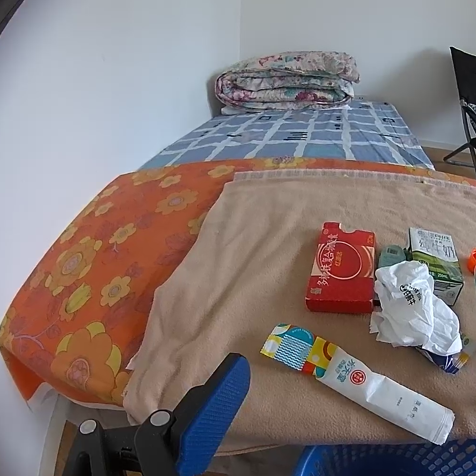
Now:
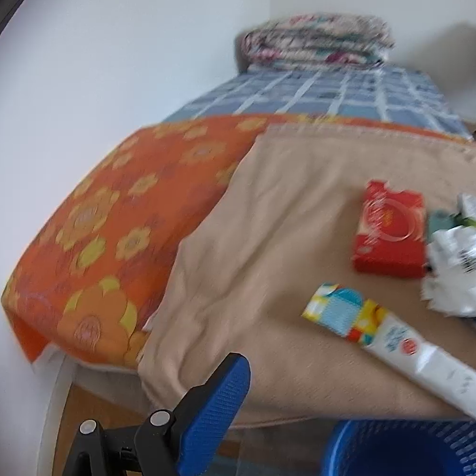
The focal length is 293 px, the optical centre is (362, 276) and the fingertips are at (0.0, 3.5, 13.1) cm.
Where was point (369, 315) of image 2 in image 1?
[320, 350]
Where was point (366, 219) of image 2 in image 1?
[319, 261]
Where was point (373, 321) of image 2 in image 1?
[324, 356]
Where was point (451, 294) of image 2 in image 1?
[394, 326]
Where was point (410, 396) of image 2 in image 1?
[362, 422]
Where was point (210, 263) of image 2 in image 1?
[182, 309]
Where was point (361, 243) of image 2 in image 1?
[314, 284]
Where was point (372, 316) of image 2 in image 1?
[323, 351]
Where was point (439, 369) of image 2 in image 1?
[388, 396]
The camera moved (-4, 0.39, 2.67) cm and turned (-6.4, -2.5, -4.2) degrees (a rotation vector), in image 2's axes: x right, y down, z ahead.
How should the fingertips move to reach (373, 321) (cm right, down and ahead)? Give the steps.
Match in image 1: (324, 356)
Lens distortion: small
Without the rotation = (324, 356) rotated by (6.4, 2.5, 4.2) degrees = (333, 319)
Parallax in x = 333 - 373 = -40 px
Pixels from centre = 333 - 362 = -29 px
Depth = (focal length * move right - pixels from centre * move ahead) / parallax = (293 * (-4) - (-29) * 2.67) / (-40) = (-1172 - (-77.43)) / (-40) = -1094.57 / (-40) = 27.4 cm
Right of the camera = (x - centre x) * depth / focal length = (373 - 362) * 27.4 / 293 = 1.0 cm
Down from the camera = (y - centre y) * depth / focal length = (321 - 276) * 27.4 / 293 = 4.2 cm
Offset = (right, down, depth) - fingertips = (1.0, 4.2, 27.4) - (0.0, 3.5, 13.1) = (1.0, 0.7, 14.3) cm
Between the fingers? no
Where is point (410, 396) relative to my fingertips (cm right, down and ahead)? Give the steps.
Match in image 1: (362, 422)
Lens distortion: too large to triangulate
Depth ≈ 24.2 cm
Right of the camera ≈ 4.2 cm
Down from the camera ≈ 10.6 cm
Offset = (right, down, depth) - fingertips = (4.2, 10.6, 24.2) - (0.0, 3.5, 13.1) = (4.2, 7.1, 11.1) cm
Between the fingers? no
